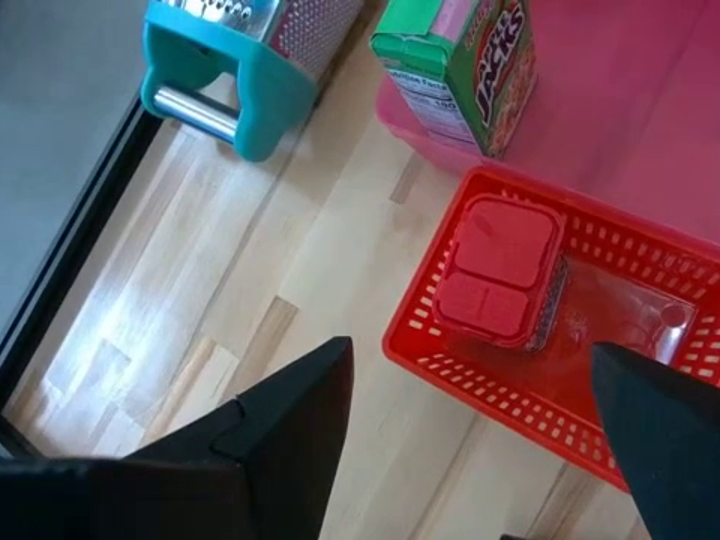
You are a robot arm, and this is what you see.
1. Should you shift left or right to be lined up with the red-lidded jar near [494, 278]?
right
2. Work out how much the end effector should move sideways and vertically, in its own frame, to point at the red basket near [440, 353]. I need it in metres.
left: 0.004 metres and down: 0.083 metres
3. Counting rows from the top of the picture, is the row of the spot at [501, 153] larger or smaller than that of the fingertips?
smaller
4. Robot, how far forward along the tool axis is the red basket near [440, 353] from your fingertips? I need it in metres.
roughly 0.152 metres
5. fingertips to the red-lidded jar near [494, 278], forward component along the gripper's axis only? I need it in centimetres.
roughly 10.6 centimetres
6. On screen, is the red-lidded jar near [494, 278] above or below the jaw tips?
above
